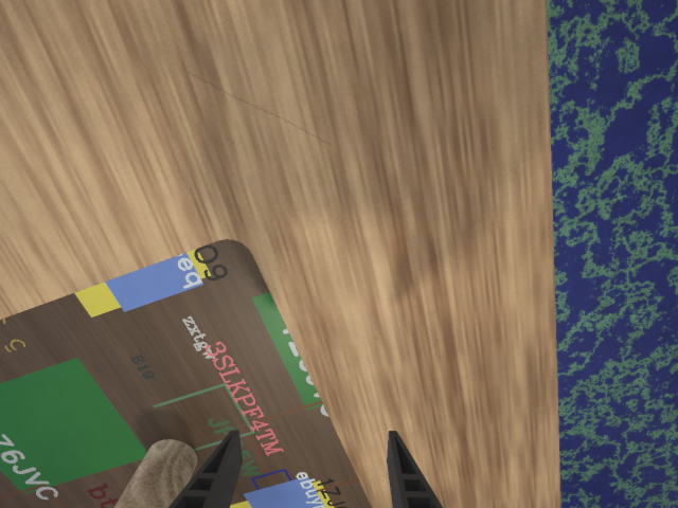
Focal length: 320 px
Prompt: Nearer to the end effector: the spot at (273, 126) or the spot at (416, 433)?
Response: The spot at (416, 433) — that one's closer.

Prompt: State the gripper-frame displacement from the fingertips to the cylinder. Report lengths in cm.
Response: It's 9.2 cm to the left, 6.9 cm down and 3.9 cm forward.

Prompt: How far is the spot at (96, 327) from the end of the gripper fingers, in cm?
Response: The gap is 14.0 cm.

